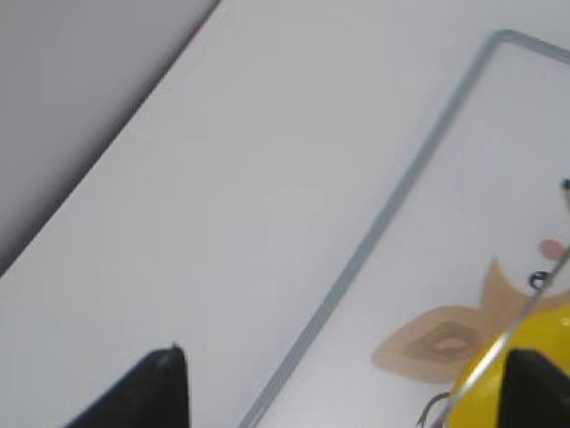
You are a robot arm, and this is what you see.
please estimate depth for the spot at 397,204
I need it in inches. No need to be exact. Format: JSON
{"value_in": 16}
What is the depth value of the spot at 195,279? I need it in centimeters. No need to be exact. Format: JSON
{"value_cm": 43}
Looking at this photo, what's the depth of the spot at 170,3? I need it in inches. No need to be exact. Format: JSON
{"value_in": 18}
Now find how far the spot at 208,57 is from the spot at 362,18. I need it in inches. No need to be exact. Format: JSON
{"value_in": 4}
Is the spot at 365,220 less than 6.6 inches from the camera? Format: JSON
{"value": false}
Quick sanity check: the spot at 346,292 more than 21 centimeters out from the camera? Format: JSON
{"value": true}
